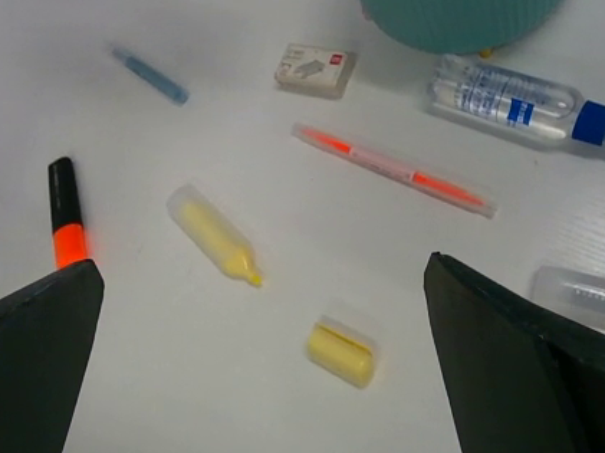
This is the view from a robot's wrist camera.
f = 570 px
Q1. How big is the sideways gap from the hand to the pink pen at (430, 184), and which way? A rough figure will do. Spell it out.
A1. Right by ten centimetres.

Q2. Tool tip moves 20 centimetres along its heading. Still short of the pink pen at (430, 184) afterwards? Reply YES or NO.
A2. NO.

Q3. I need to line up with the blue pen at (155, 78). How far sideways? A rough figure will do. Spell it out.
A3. Left by ten centimetres.

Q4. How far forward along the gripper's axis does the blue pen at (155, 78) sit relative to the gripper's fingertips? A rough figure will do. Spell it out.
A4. Thirty-one centimetres.

